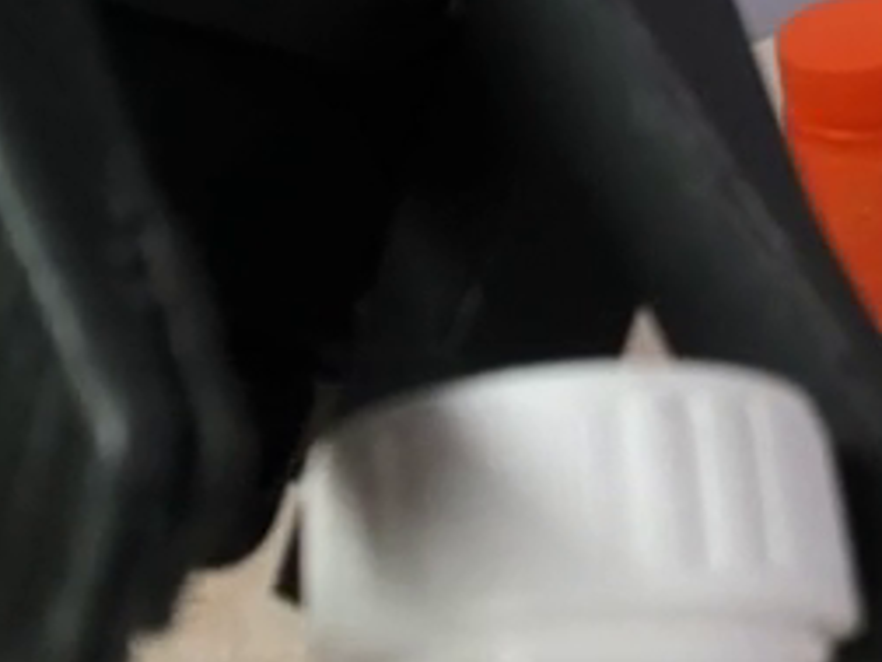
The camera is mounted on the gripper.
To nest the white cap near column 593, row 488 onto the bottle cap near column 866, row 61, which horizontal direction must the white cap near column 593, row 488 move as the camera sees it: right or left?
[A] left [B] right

B

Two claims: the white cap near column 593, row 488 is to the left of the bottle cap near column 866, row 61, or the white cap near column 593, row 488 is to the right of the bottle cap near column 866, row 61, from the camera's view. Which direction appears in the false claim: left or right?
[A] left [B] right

B

